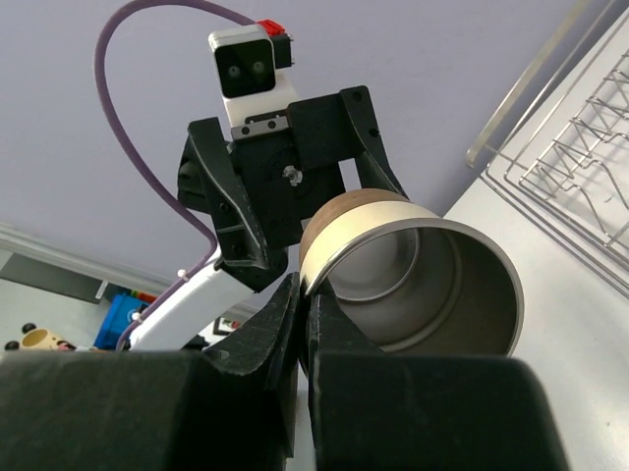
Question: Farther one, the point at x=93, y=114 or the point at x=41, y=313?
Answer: point at x=41, y=313

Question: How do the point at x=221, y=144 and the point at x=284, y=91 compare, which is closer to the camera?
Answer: point at x=221, y=144

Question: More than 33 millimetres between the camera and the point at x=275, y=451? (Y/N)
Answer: Y

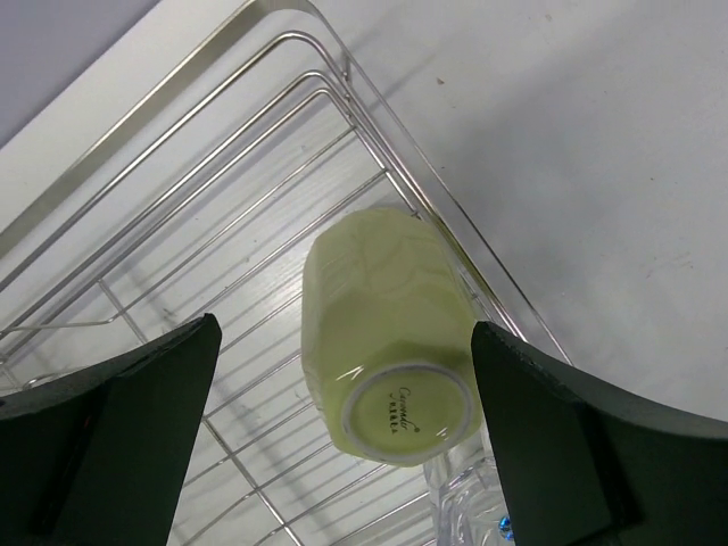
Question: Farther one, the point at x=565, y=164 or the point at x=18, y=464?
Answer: point at x=565, y=164

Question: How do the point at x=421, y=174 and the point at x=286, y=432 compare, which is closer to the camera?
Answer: point at x=421, y=174

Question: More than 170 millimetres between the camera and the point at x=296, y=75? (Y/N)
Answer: Y

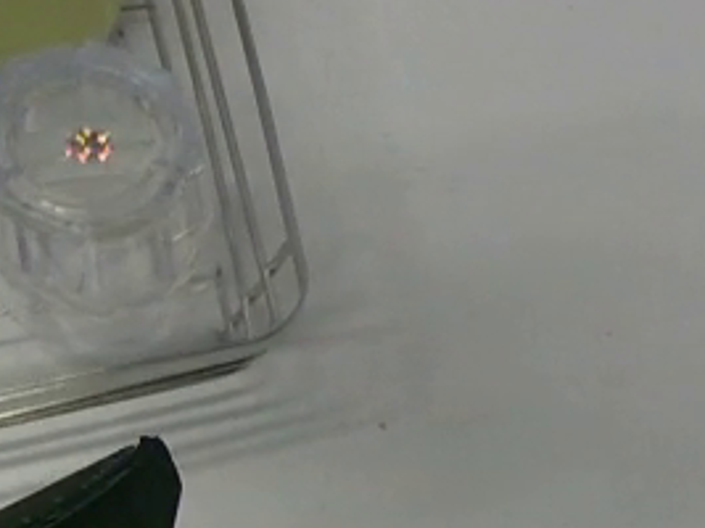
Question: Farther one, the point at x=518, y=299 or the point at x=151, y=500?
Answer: point at x=518, y=299

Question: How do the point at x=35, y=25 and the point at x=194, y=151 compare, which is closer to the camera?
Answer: point at x=194, y=151

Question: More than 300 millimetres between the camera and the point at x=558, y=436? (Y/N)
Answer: Y

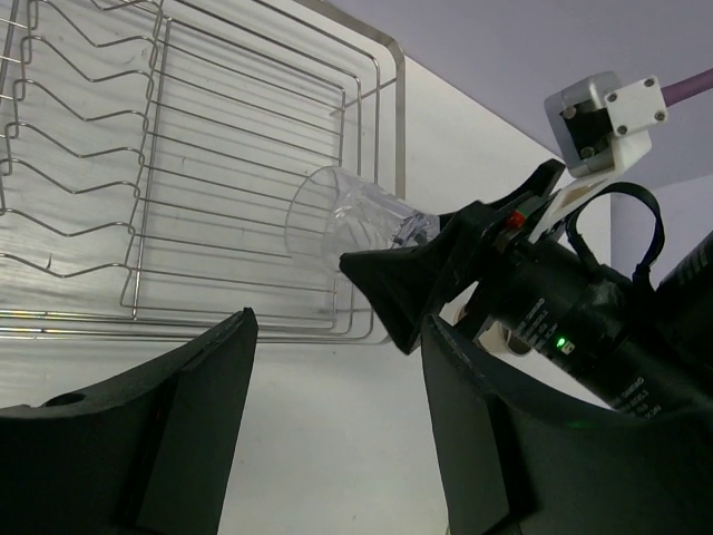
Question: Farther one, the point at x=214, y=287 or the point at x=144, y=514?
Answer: point at x=214, y=287

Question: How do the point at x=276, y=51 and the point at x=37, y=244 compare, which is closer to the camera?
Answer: point at x=37, y=244

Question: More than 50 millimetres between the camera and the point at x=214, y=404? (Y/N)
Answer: Y

